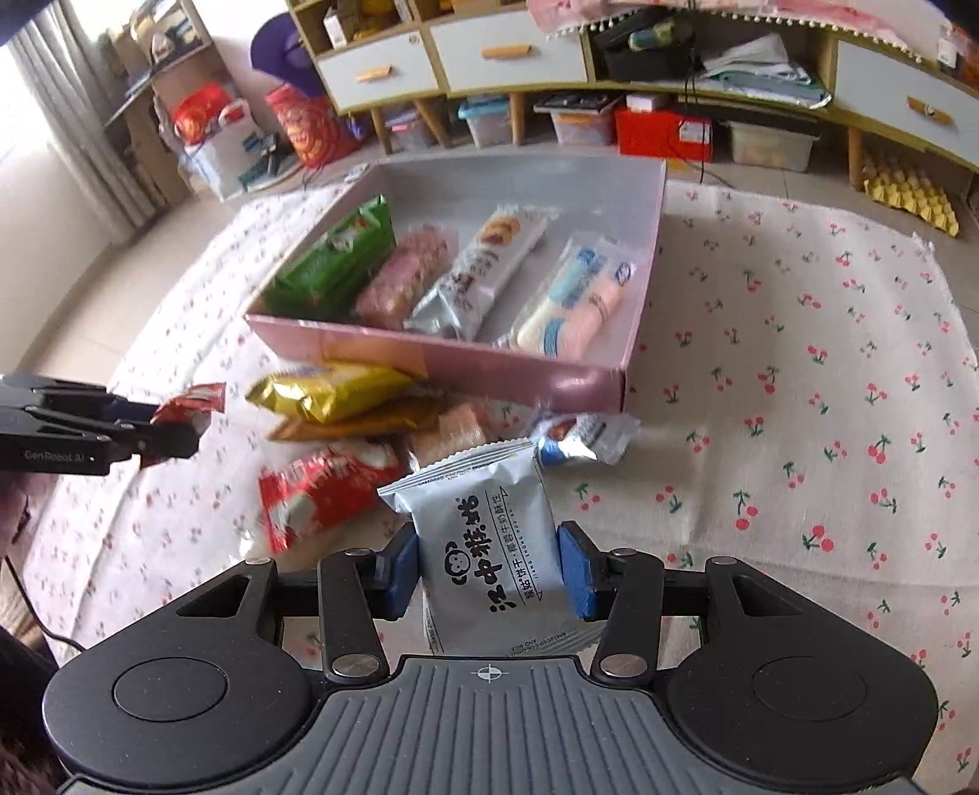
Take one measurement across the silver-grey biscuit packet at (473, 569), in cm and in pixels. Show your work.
Actual span ~ 4.0 cm
Endpoints: (424, 588), (556, 537)
Span in pixels = sqrt((556 - 424)**2 + (588 - 537)**2) = 142 px
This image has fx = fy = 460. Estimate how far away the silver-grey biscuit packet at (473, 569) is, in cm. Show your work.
Depth = focal length * actual span / span in pixels = 460 * 4.0 / 142 = 13.0 cm
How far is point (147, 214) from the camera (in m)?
1.754
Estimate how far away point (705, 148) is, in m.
0.820
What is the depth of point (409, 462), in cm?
22.9
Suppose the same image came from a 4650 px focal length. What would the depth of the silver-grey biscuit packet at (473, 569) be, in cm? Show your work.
Depth = focal length * actual span / span in pixels = 4650 * 4.0 / 142 = 131.0 cm
